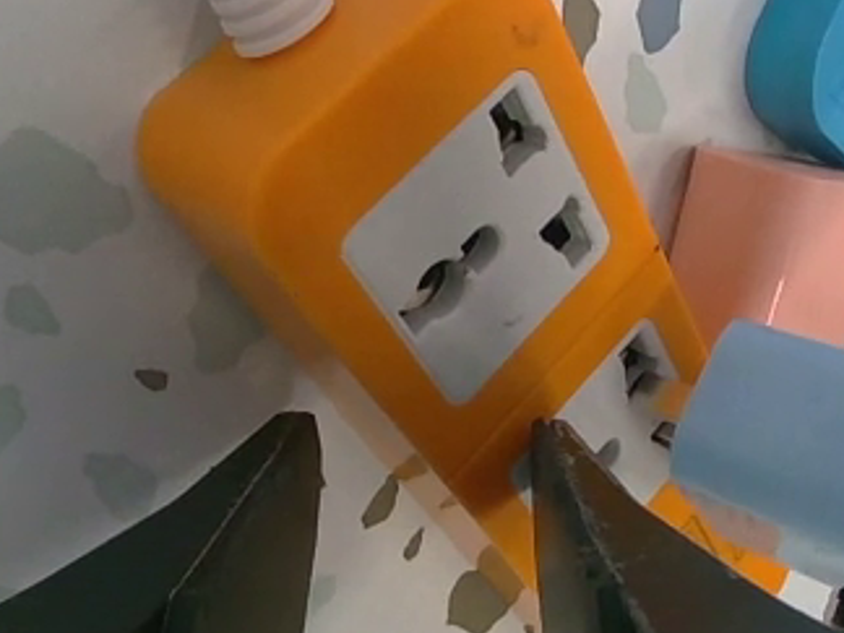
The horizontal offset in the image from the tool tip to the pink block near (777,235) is six centimetres to the right.
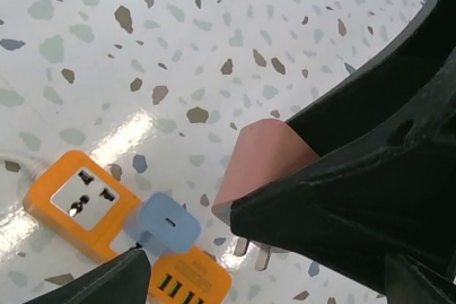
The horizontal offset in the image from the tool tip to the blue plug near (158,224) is eight centimetres to the left.
